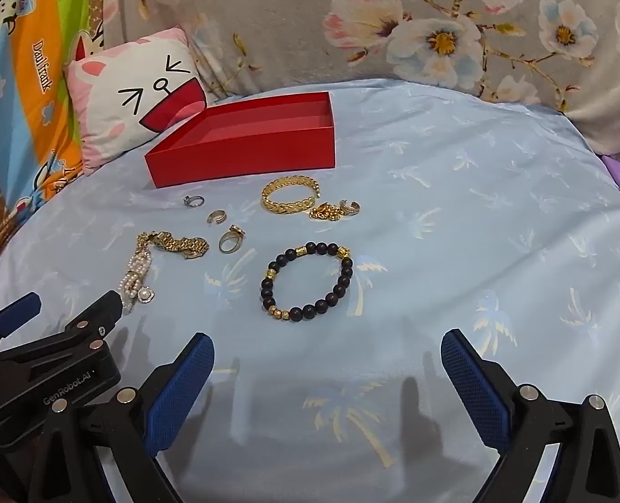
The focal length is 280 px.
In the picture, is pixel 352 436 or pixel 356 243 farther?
pixel 356 243

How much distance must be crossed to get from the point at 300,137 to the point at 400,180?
11.9 centimetres

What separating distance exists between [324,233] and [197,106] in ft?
1.894

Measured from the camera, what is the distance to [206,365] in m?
0.104

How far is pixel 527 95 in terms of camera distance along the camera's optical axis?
0.432 meters

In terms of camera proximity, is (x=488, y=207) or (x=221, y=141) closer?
(x=488, y=207)

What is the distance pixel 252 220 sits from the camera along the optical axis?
0.818 feet

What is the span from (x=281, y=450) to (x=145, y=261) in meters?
0.193

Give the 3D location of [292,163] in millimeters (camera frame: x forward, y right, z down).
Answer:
(311, -21, -101)

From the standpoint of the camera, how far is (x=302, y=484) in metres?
0.094

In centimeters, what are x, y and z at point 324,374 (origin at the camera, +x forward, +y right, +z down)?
(13.7, 0.7, 6.5)

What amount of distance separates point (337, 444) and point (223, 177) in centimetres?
30.5

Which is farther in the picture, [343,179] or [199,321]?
[343,179]

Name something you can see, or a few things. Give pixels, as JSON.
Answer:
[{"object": "dark beaded bracelet", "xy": [310, 281]}]

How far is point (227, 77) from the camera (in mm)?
634

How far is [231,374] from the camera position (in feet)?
0.463

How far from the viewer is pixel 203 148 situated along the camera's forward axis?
296 mm

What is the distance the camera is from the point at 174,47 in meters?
0.524
